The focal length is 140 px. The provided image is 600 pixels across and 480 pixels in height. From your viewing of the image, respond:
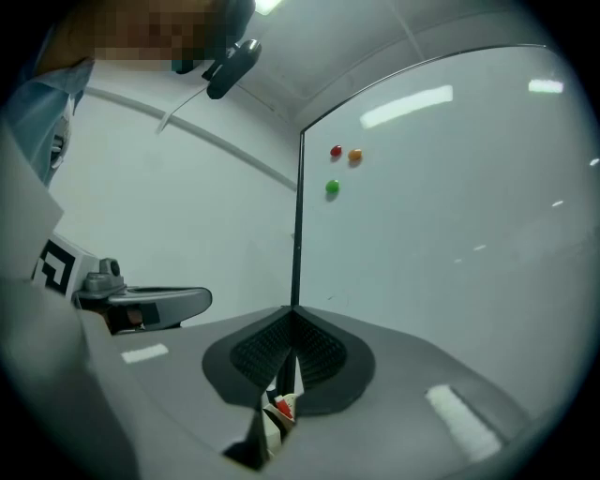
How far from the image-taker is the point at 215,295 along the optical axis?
0.668 metres

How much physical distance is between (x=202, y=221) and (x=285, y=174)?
835mm

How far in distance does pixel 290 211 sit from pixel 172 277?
0.986 meters

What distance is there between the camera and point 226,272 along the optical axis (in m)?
0.749

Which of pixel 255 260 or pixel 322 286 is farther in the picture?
pixel 255 260

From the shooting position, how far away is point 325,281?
221 mm

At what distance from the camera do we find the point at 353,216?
220 mm

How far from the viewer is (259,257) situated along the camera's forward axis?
92.3 centimetres

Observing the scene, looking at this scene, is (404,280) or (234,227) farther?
(234,227)

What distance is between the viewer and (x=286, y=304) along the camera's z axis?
0.963 meters

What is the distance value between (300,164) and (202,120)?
3.552 ft

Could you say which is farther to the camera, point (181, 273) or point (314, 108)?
point (314, 108)

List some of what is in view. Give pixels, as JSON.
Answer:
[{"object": "whiteboard", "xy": [450, 217]}]

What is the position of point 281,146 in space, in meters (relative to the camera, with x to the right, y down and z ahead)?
(-0.182, -0.947, 1.316)

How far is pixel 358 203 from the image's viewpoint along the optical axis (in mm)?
219

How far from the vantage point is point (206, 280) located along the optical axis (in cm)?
66.2

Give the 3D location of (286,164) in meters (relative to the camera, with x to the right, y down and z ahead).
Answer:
(-0.126, -0.720, 1.294)

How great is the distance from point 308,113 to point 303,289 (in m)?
1.979
